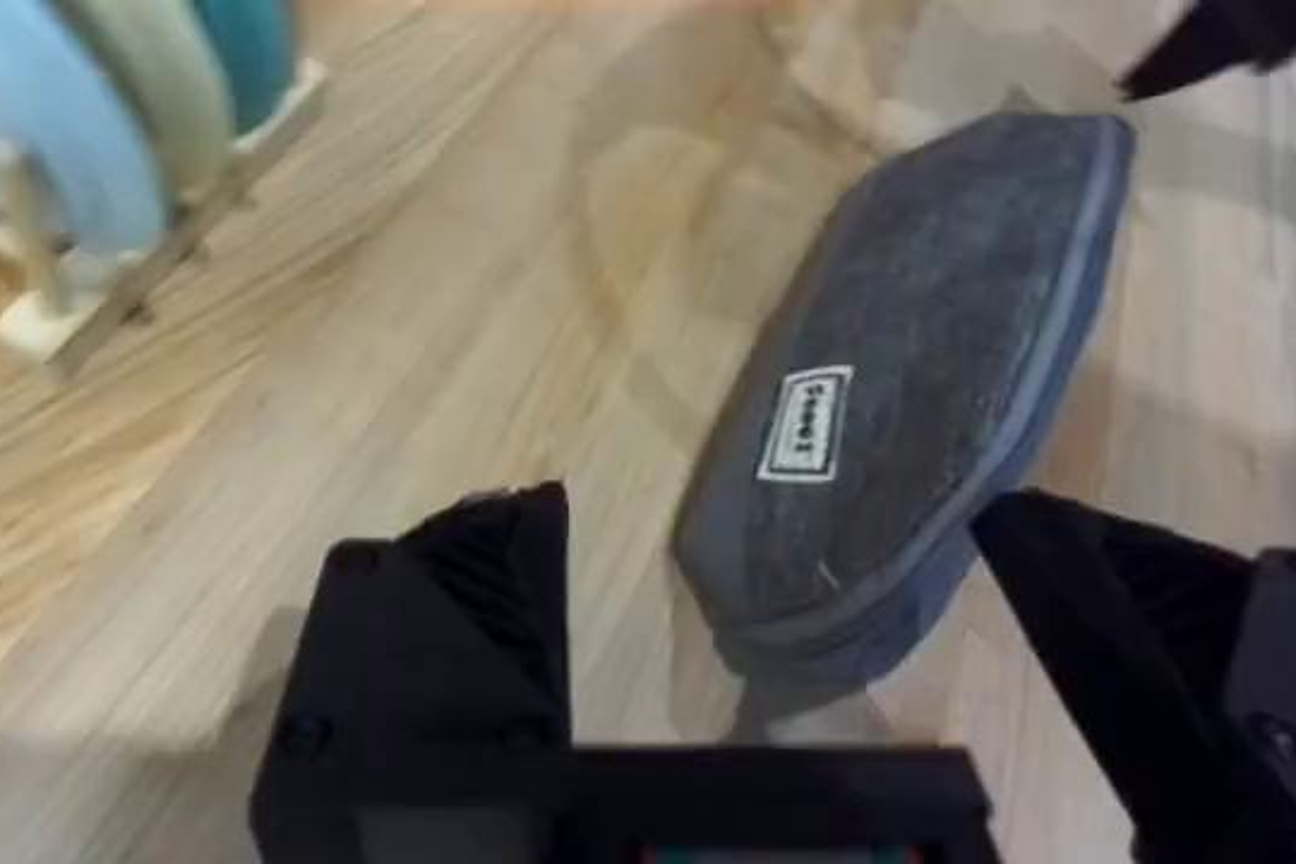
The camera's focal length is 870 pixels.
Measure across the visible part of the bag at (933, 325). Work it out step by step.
Real size ≈ 17.6 cm
Opposite edges: (746, 675), (1048, 113)
Size in pixels = sqrt((1048 - 746)^2 + (675 - 113)^2) = 638 px
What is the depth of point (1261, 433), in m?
0.39
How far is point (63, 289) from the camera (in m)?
0.20
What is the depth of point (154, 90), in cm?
18.0
